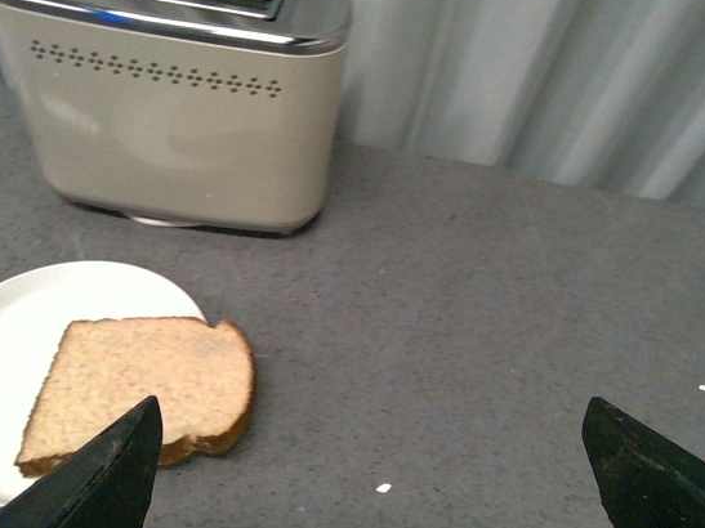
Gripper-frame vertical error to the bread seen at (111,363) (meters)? It's 0.135 m down.
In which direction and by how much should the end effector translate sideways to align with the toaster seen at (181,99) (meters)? Best guess: 0.106 m to the left.
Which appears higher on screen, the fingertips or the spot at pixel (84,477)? In the photo, the fingertips appear higher than the spot at pixel (84,477).
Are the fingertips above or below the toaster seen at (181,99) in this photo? In the photo, the fingertips are below the toaster seen at (181,99).
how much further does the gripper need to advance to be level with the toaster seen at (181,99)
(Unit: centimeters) Estimated 30.1 cm.
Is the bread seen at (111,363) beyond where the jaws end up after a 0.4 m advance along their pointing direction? No.
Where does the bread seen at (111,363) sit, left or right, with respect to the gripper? That's left.
